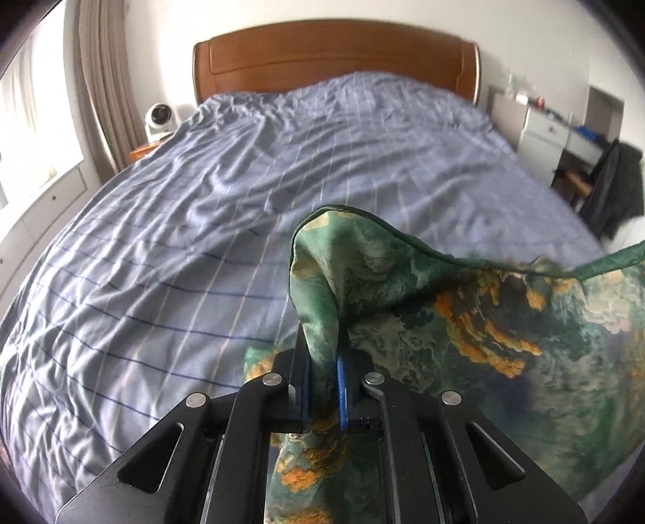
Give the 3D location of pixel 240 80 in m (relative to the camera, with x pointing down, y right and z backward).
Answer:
(-1.167, -0.498, -1.172)

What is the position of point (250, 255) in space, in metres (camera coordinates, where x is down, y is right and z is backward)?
(-0.015, -0.092, -0.318)

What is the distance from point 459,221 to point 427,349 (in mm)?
312

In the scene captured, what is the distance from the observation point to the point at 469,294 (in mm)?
168

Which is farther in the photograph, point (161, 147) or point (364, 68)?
point (364, 68)

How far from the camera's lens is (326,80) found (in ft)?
3.771

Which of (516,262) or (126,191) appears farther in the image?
(126,191)

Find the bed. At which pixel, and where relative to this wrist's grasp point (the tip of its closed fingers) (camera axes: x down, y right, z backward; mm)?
(242, 181), offset (-212, -162, -350)

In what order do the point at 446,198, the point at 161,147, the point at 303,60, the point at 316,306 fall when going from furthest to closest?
the point at 303,60, the point at 161,147, the point at 446,198, the point at 316,306

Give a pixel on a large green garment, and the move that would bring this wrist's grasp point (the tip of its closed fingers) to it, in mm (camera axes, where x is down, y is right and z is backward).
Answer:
[484,323], offset (7, 123, -23)

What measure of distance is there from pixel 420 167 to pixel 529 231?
0.302 meters

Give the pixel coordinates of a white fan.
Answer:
(161, 117)

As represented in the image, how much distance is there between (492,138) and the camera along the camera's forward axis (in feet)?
2.552

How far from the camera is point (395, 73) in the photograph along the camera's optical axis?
3.564 feet

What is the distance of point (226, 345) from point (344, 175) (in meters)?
0.397

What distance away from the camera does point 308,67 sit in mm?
1107

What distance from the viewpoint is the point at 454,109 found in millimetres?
873

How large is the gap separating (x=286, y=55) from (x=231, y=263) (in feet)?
4.792

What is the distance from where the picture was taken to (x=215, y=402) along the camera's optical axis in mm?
64

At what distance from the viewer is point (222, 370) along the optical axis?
8.33 inches
